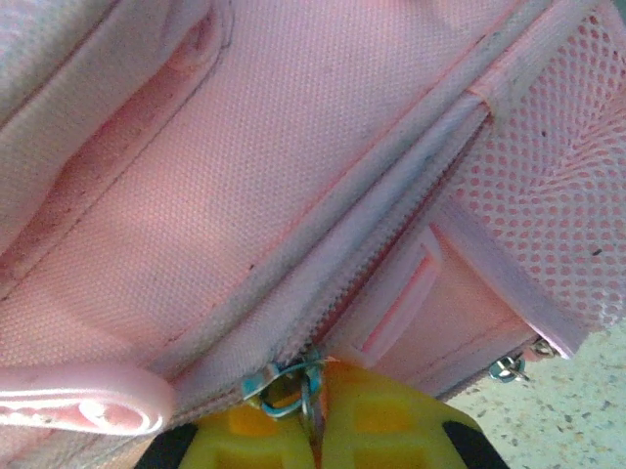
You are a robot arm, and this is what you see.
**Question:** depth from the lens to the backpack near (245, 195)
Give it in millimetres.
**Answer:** Roughly 70 mm

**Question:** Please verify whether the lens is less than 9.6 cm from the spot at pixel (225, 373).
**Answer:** Yes

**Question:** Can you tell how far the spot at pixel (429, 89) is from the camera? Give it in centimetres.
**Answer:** Roughly 7.4 cm

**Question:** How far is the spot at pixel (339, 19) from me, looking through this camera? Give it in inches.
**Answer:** Roughly 2.9 in

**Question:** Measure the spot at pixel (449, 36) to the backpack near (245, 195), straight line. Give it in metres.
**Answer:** Roughly 0.050 m

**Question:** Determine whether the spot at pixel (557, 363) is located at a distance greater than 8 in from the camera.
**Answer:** No

